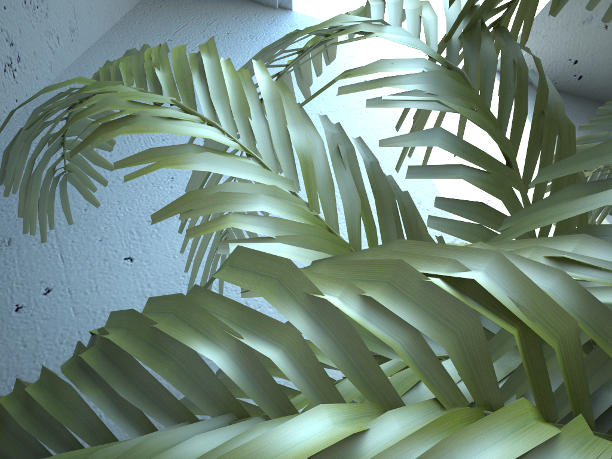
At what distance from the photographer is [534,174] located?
137 cm

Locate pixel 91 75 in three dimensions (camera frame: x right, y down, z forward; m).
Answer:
(-0.52, -0.37, 1.29)

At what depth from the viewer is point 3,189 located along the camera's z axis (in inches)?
39.7

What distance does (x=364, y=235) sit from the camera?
111cm

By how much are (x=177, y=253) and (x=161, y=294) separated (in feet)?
0.31

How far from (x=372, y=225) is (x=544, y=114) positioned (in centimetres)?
14

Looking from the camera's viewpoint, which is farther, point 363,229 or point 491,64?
point 363,229

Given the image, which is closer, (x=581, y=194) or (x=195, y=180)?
(x=581, y=194)

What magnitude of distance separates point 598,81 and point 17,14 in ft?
5.08

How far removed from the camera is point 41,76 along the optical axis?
120cm

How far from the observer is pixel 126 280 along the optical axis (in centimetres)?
93

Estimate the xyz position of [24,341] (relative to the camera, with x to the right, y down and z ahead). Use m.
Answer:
(-0.43, 0.17, 0.82)

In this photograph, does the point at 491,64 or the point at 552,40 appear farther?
the point at 552,40

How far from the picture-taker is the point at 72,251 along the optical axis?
94 centimetres

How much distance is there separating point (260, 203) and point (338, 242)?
58 mm

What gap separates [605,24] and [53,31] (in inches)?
52.3

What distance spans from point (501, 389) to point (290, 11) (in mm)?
1696

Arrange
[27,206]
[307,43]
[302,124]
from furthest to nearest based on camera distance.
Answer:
1. [27,206]
2. [307,43]
3. [302,124]

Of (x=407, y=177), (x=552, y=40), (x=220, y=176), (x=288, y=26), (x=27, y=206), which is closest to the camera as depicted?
(x=407, y=177)

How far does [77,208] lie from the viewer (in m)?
1.01

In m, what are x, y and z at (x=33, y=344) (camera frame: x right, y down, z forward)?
(-0.42, 0.18, 0.82)

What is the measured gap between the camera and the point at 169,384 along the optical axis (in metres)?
0.82

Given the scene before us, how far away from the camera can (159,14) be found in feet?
5.07
